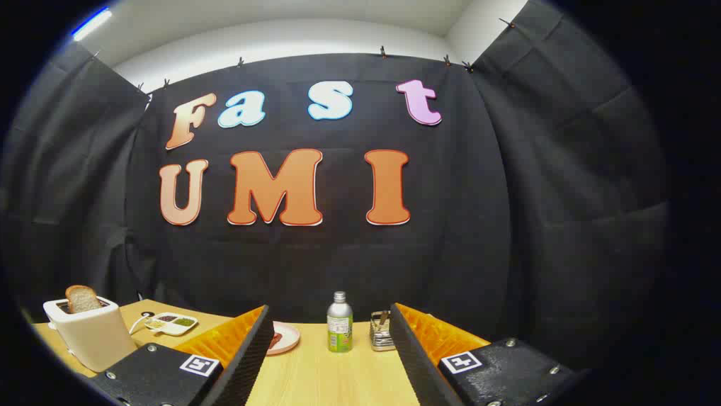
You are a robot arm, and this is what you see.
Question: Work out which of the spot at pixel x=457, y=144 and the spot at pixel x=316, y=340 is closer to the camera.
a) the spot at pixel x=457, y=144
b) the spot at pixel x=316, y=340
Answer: b

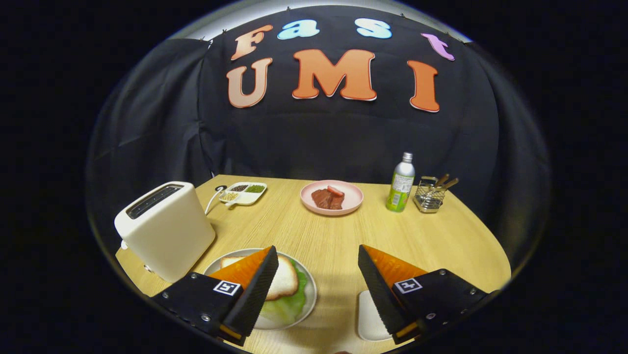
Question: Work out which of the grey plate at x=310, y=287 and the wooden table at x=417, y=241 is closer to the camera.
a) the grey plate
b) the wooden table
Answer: a

